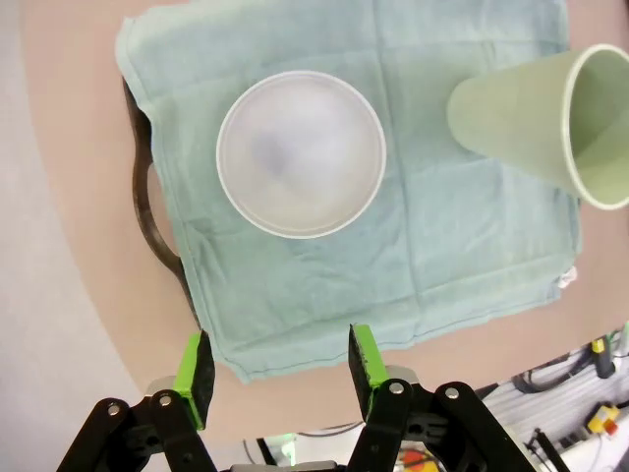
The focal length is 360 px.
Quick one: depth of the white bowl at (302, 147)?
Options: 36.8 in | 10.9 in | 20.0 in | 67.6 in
10.9 in
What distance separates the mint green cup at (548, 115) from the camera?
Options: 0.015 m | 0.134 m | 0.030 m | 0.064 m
0.134 m
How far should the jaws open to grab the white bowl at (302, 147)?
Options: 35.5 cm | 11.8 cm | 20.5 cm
11.8 cm
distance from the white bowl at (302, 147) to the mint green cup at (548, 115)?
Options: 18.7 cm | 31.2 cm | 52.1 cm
18.7 cm
